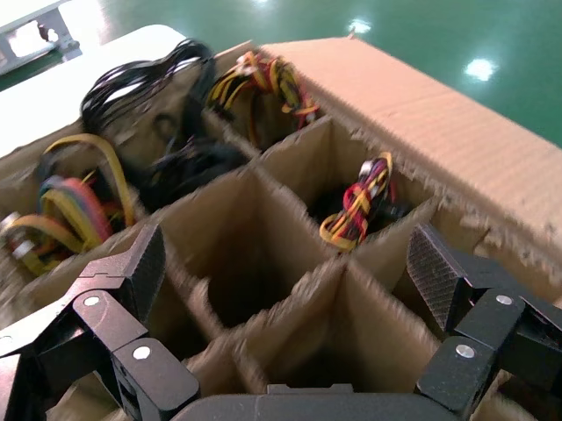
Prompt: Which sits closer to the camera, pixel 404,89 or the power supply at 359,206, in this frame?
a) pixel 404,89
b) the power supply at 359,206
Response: b) the power supply at 359,206

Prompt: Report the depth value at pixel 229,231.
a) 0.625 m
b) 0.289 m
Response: b) 0.289 m

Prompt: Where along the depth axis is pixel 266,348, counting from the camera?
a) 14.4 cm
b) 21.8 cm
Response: b) 21.8 cm

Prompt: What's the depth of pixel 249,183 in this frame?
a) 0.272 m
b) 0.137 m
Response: a) 0.272 m

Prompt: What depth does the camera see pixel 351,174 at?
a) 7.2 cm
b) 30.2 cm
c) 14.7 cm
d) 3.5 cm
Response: b) 30.2 cm

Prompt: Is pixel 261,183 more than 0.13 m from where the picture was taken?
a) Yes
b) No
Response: a) Yes

